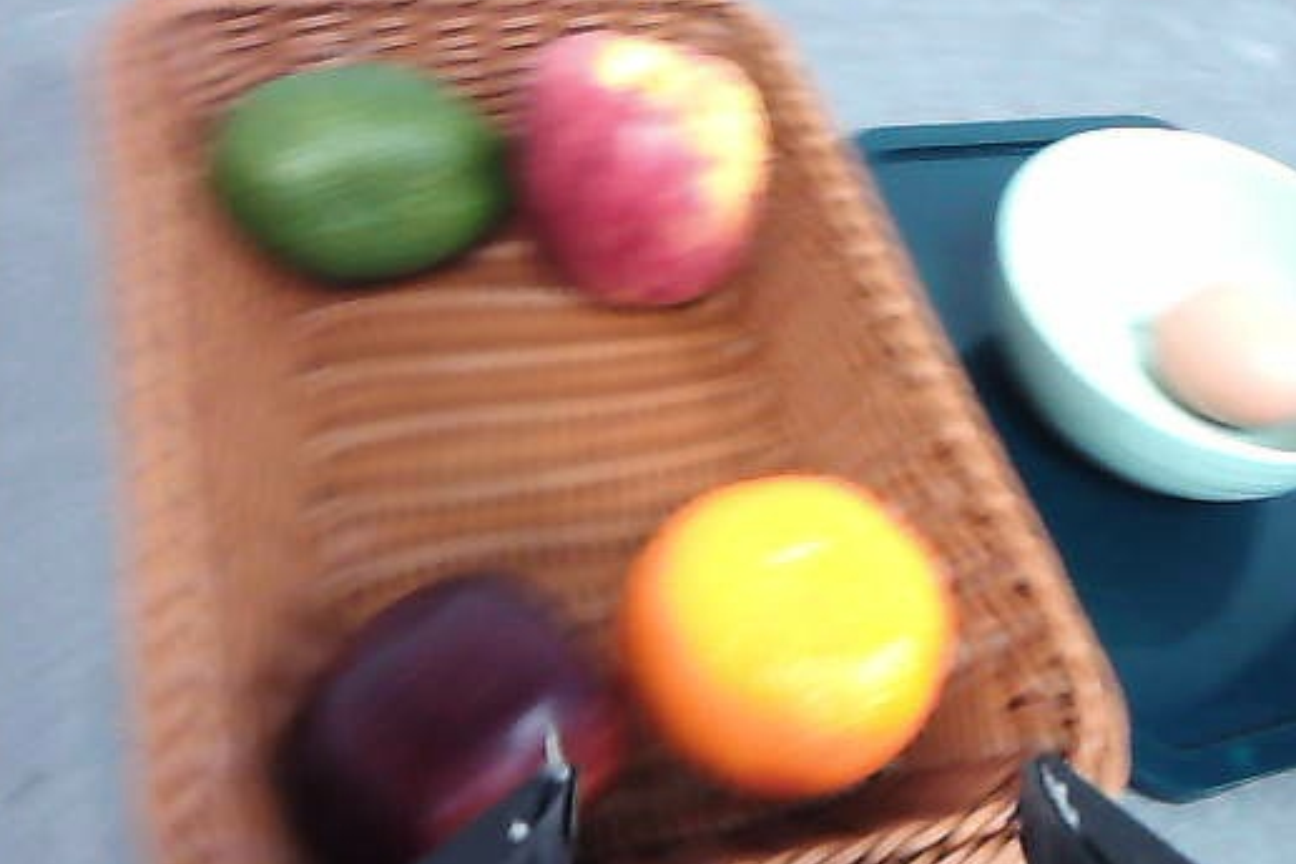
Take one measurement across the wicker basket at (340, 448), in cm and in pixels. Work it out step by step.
Real size: about 19.9 cm
Opposite edges: (128, 504), (1003, 460)
Apparent size = sqrt((1003 - 128)^2 + (504 - 460)^2) = 876 px
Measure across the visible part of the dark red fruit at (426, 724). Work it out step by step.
Real size: about 6.3 cm
Opposite edges: (284, 781), (588, 661)
Apparent size = sqrt((588 - 284)^2 + (781 - 661)^2) = 327 px
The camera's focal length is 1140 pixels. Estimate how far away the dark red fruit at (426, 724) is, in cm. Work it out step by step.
Depth = focal length * real size / apparent size = 1140 * 6.3 / 327 = 22.0 cm
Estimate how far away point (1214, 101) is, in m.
0.520
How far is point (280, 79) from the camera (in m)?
0.309
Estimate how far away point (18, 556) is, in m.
0.293
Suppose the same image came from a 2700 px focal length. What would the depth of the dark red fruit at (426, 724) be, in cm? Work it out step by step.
Depth = focal length * real size / apparent size = 2700 * 6.3 / 327 = 52.0 cm
